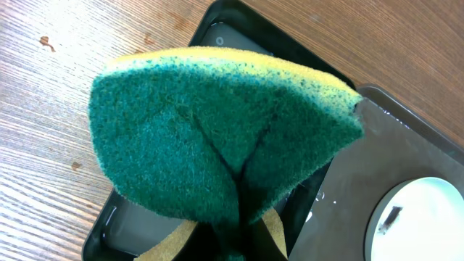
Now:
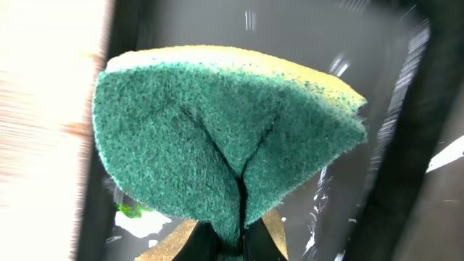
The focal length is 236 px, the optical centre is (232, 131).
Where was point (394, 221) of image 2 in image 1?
[308, 195]
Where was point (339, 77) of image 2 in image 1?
hidden
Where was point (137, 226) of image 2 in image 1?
hidden
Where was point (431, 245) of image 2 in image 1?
[321, 223]
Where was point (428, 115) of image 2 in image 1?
hidden
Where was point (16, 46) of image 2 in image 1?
[97, 38]
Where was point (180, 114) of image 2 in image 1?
moved
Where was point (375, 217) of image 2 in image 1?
[298, 196]
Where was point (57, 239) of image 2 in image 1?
[71, 188]
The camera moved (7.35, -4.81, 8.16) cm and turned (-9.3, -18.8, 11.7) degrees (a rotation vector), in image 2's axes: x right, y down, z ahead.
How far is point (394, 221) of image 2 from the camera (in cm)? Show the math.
In image 1: (308, 195)
Lens distortion: small
Without the rotation = (308, 195) rotated by (9.3, 18.8, -11.7) degrees = (414, 135)
Disparity in y = 135 - 221 = -86 px
Pixels from centre = 135 - 131 = 4 px
Depth = (focal length · move down - pixels from centre · move ahead) / disparity = (236 · (-4.81) - 4 · 8.16) / (-86) = (-1135.16 - 32.64) / (-86) = -1167.8 / (-86) = 13.6 cm
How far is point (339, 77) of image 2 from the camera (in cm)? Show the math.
In image 1: hidden, so can't triangulate
Depth ≈ 15.0 cm
